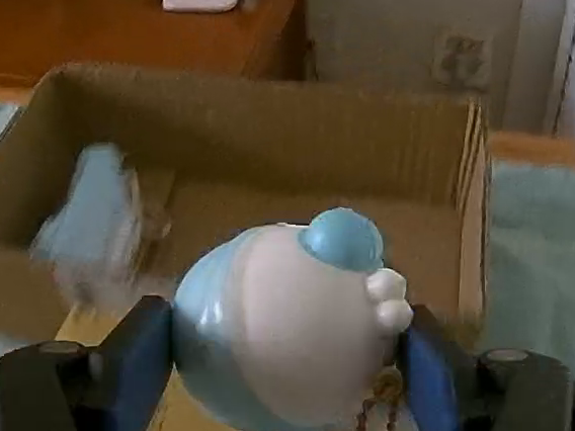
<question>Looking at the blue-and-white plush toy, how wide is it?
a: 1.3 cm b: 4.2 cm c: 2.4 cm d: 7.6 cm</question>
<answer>b: 4.2 cm</answer>
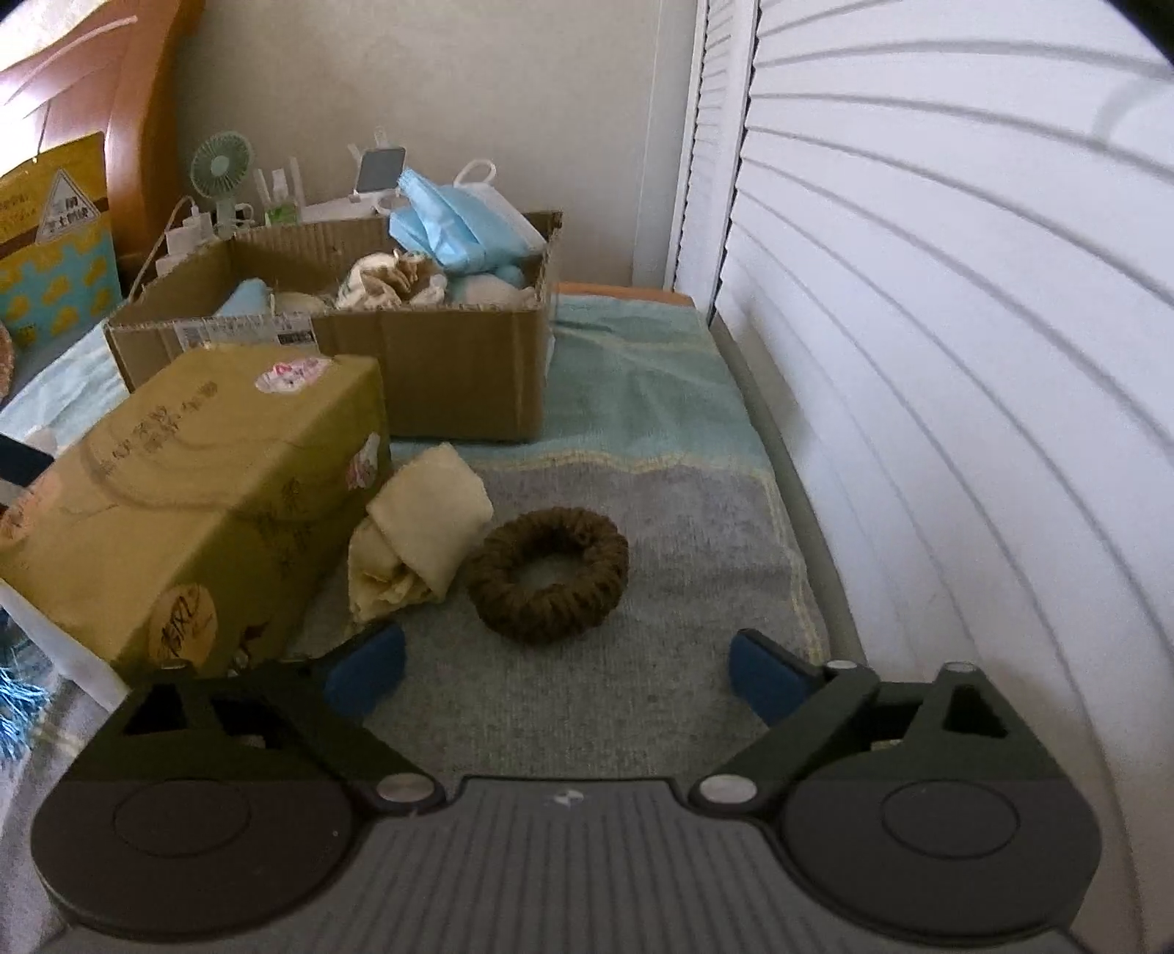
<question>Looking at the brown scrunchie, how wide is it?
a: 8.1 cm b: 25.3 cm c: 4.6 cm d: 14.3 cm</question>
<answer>c: 4.6 cm</answer>
